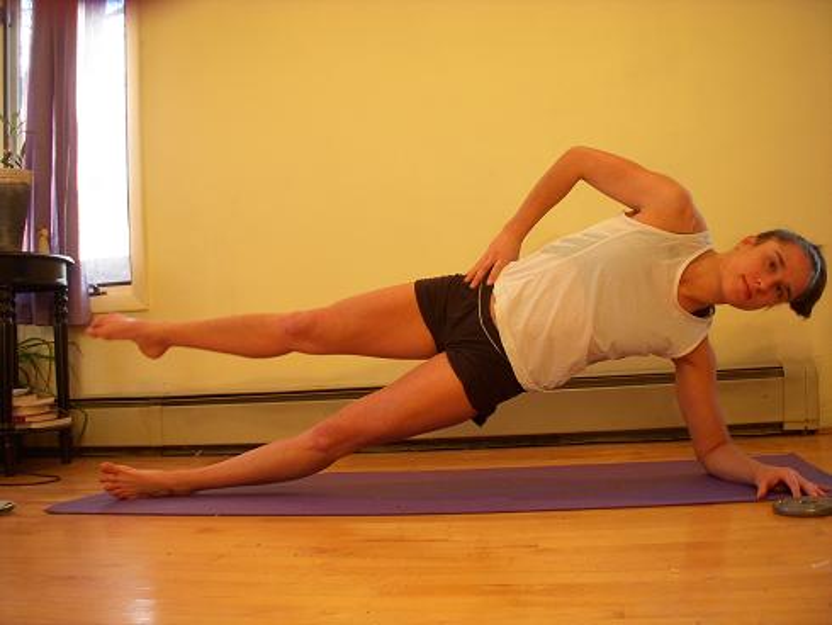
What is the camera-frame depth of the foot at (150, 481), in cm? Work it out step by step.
Edges: (100, 480), (189, 490)
Actual span across the view: about 22.1 cm
Span in pixels = sqrt((189 - 100)^2 + (490 - 480)^2) = 90 px
Focal length: about 910 px
Distance from the camera = focal length * actual span / span in pixels = 910 * 22.1 / 90 = 223.5 cm
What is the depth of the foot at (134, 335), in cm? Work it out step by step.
Edges: (93, 319), (170, 347)
Actual span across the view: about 19.7 cm
Span in pixels = sqrt((170 - 93)^2 + (347 - 319)^2) = 82 px
Distance from the camera = focal length * actual span / span in pixels = 910 * 19.7 / 82 = 218.6 cm
